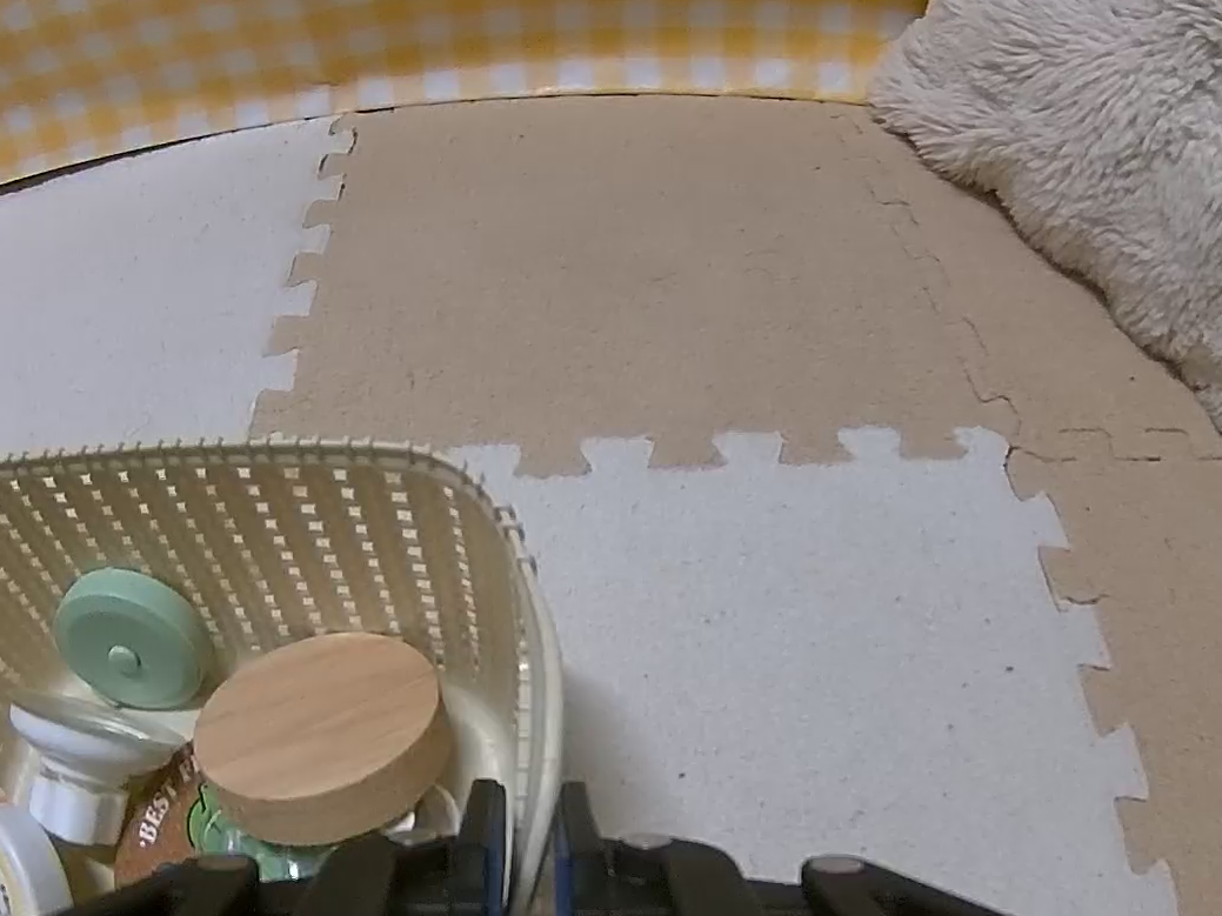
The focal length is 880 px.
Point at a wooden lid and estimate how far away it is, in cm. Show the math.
Position in the image: (324, 737)
Endpoints: (203, 782), (443, 700)
Span in the image = √((443 − 203)² + (782 − 700)²) = 254 px
True span ≈ 6.4 cm
Depth = focal length × true span ÷ span in the image = 880 × 6.4 ÷ 254 = 22.2 cm
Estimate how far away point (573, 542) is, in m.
0.29
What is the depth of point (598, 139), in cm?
43.0
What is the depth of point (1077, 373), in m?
0.32
